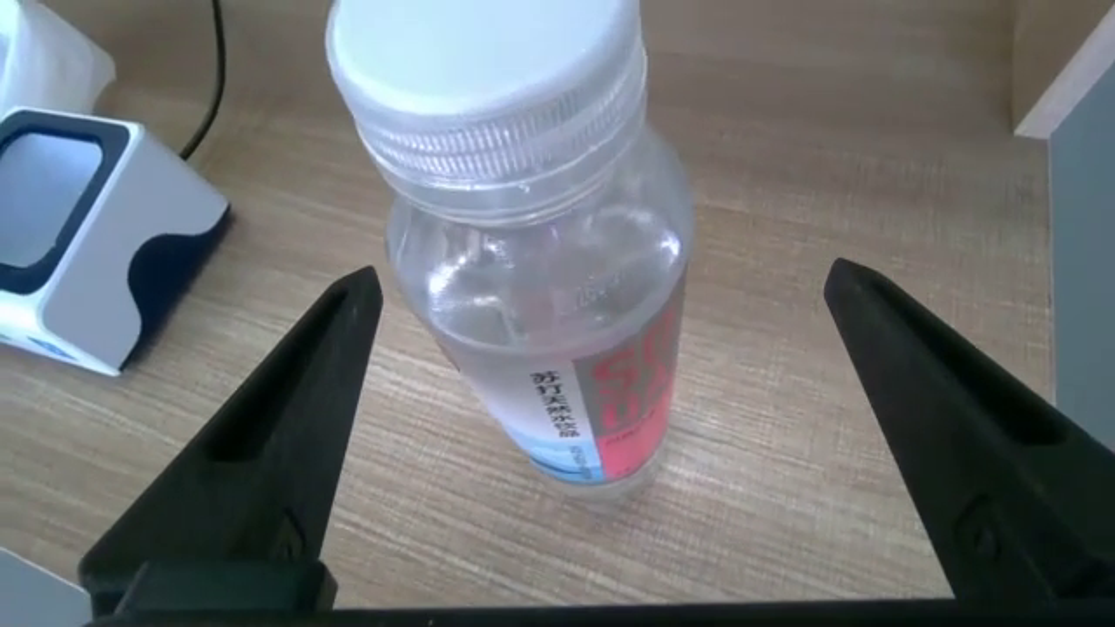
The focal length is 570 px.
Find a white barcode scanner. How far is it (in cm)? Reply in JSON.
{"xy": [114, 216], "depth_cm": 26.8}
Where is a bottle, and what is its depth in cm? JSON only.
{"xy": [493, 86], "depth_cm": 6.0}
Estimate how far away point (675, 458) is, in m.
0.24
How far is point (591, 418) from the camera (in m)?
0.12
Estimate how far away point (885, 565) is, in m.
0.21
